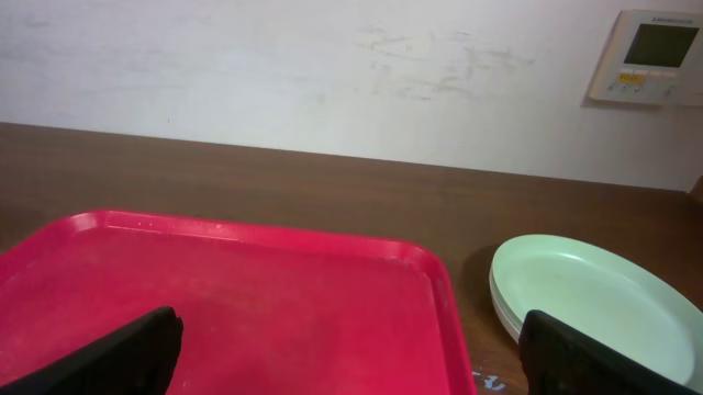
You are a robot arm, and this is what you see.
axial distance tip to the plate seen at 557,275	23.6cm
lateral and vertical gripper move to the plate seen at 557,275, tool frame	Right 22.0cm, down 16.1cm
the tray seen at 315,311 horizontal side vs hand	Left
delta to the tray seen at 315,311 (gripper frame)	Left 3.0cm, down 15.1cm, forward 17.1cm
